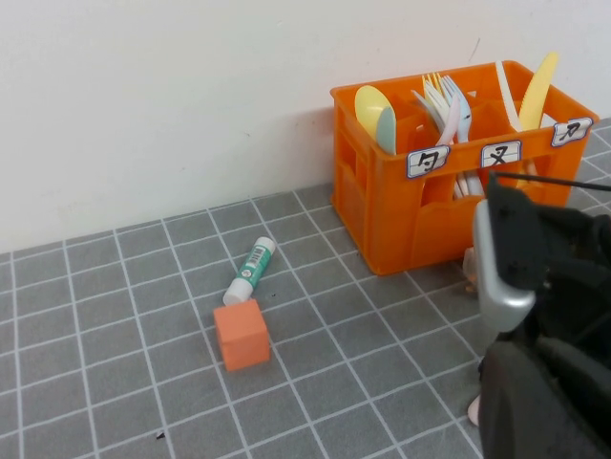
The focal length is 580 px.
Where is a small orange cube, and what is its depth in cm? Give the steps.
Location: (241, 324)
Endpoints: (234, 304), (251, 365)
Span in pixels = √((251 - 234)² + (365 - 304)²) = 63 px
Real span ≈ 5.1 cm
Depth = focal length · real span / span in pixels = 580 · 5.1 / 63 = 47.0 cm
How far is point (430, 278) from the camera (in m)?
0.548
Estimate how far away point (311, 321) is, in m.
0.507
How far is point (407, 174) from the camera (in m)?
0.476
